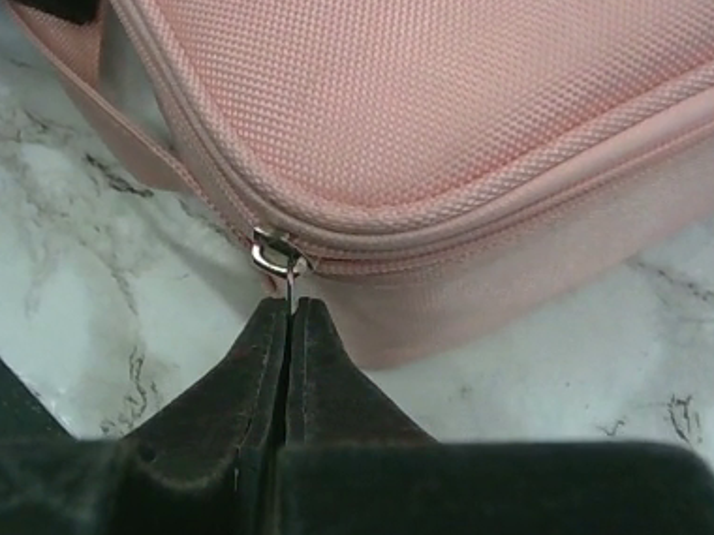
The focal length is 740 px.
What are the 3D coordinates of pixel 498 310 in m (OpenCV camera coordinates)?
(0.037, 0.011, 0.198)

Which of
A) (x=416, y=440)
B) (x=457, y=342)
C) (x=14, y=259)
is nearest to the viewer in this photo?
(x=416, y=440)

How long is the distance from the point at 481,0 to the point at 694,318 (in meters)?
0.132

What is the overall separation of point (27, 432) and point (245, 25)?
153 mm

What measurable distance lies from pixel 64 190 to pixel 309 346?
169mm

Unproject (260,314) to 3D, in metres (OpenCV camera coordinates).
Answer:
(-0.018, 0.008, 0.134)

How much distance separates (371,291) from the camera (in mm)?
153

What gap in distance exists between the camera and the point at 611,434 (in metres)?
0.216

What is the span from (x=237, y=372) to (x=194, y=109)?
0.057 metres

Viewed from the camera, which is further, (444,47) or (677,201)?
(677,201)

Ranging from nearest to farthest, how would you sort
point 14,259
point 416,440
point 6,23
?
point 416,440, point 14,259, point 6,23

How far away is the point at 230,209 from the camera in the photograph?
141 mm

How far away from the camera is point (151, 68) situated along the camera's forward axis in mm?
145

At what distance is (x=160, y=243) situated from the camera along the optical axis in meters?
0.242

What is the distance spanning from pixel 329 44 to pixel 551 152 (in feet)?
0.152

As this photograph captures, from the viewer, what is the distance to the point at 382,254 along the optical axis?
5.26 inches

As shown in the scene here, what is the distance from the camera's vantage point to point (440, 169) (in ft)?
0.431

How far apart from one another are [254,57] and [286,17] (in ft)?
0.036

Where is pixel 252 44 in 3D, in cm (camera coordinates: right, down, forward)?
(-2.0, -4.3, 13.9)

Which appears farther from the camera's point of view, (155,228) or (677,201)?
(155,228)

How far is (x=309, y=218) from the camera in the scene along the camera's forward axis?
12.9 cm

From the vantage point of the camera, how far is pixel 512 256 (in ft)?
0.529

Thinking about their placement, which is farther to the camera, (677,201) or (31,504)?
(677,201)
